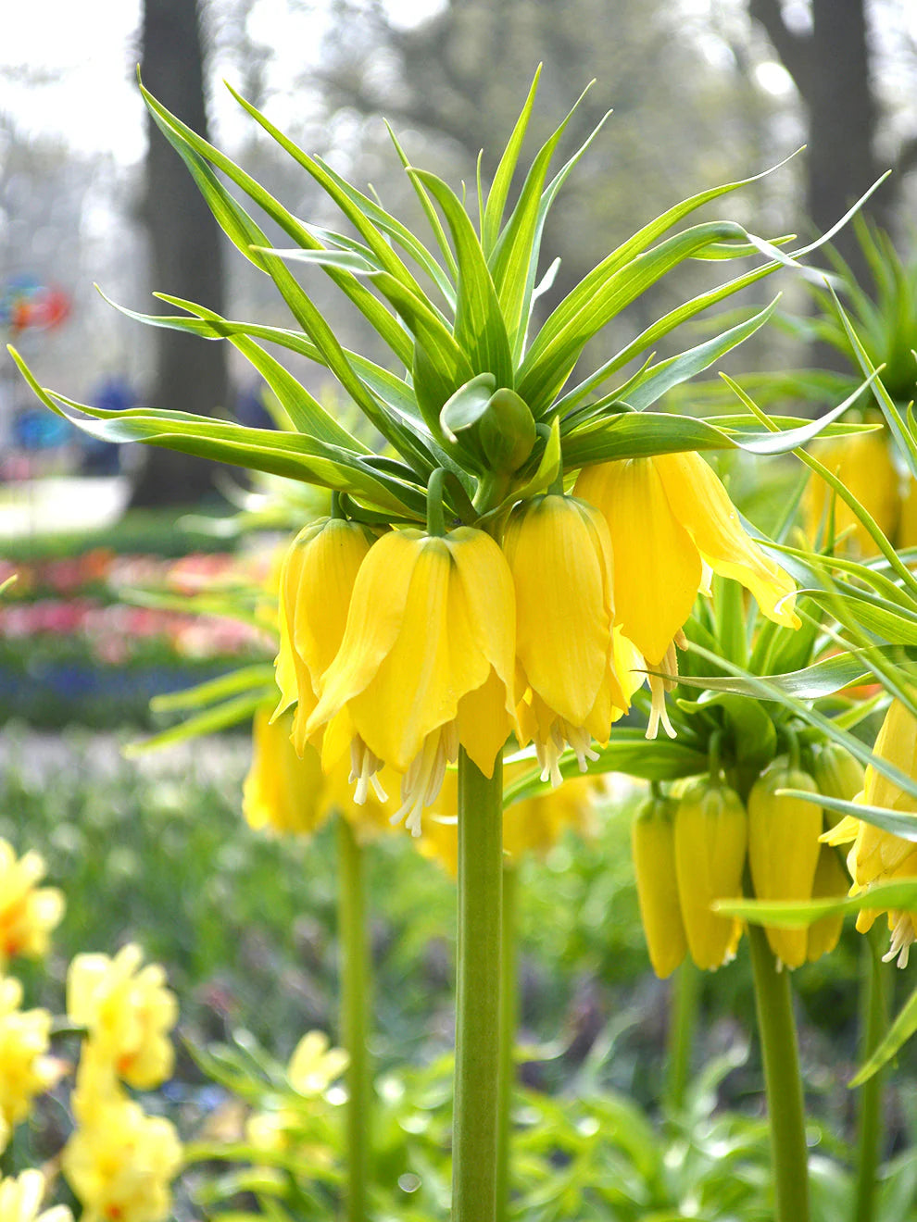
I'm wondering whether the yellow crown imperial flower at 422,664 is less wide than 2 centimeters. no
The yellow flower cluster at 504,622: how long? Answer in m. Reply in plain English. The actual length of the yellow flower cluster at 504,622 is close to 0.111 meters.
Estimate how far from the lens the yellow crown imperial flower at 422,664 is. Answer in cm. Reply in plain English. The yellow crown imperial flower at 422,664 sits 43.1 centimeters from the camera.
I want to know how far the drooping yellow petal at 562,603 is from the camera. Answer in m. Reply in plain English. In this image, the depth of the drooping yellow petal at 562,603 is roughly 0.429 meters.
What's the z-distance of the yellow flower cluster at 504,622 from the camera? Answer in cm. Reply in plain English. The camera sees the yellow flower cluster at 504,622 at a depth of 43.0 centimeters.
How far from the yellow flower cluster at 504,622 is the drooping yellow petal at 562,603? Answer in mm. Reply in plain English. The vector from the drooping yellow petal at 562,603 to the yellow flower cluster at 504,622 has a length of 14 millimeters.
